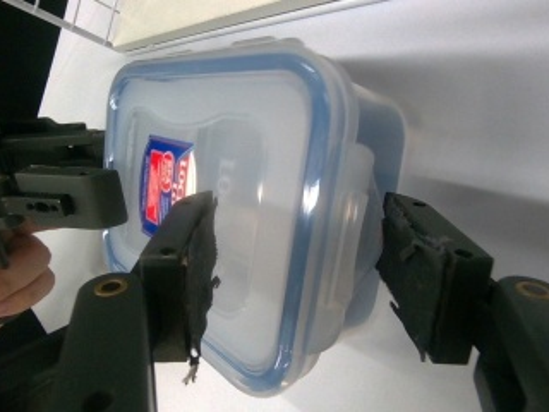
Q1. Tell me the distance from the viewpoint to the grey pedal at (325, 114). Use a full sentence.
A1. This photo doesn't show any grey pedal.

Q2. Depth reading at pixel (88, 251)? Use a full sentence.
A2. The distance between the lens and pixel (88, 251) is 0.300 m.

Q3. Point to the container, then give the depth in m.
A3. (241, 172), 0.091 m

